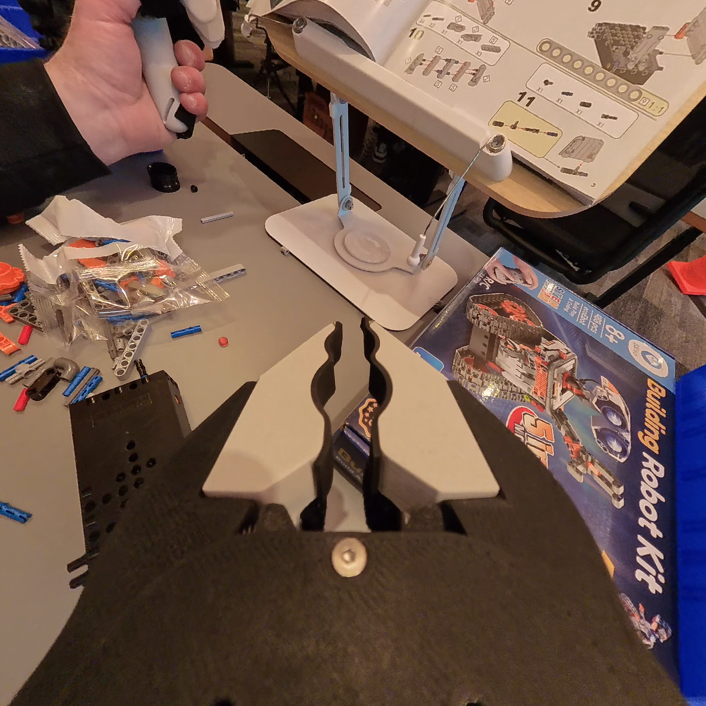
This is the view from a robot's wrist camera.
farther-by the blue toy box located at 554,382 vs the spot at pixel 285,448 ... 7.1 inches
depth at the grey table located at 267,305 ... 11.9 inches
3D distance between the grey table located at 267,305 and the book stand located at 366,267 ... 5.2 inches
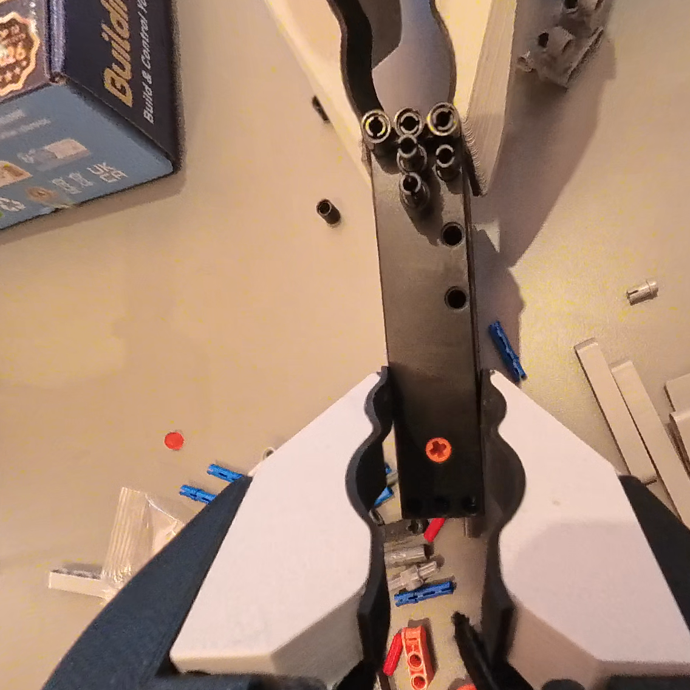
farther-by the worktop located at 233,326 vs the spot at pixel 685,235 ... 3.1 inches
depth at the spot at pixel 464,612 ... 6.7 inches
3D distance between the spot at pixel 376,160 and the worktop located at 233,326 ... 5.0 inches
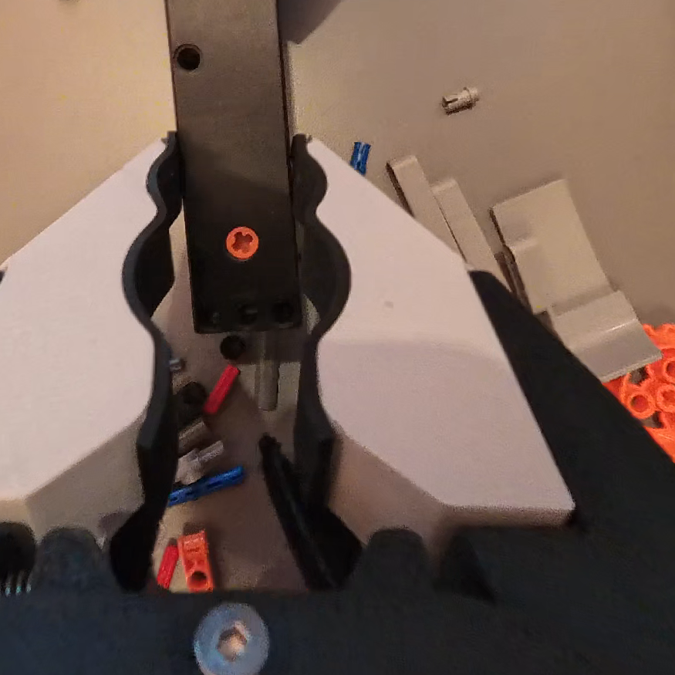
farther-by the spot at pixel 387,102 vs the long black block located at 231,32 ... 2.9 inches
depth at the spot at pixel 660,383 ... 7.9 inches
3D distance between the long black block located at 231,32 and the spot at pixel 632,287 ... 5.8 inches
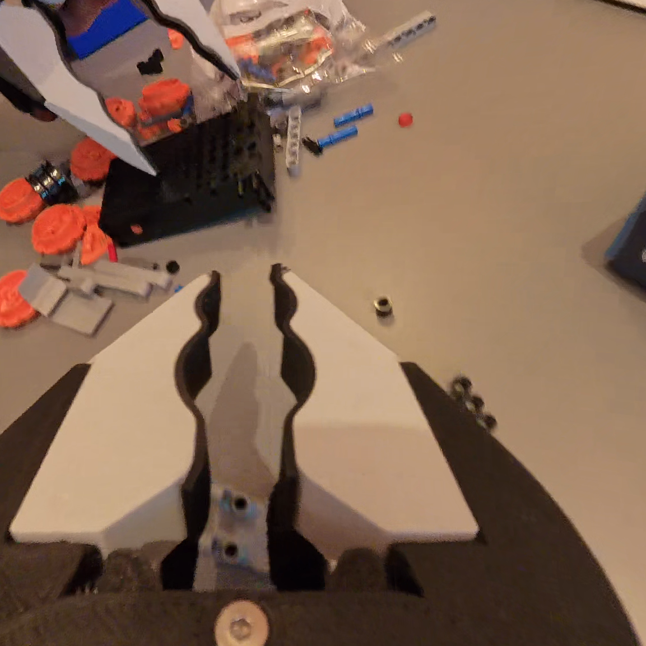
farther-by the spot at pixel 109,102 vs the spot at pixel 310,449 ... 10.1 inches
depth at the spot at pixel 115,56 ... 15.5 inches
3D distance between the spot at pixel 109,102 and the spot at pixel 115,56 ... 3.9 inches
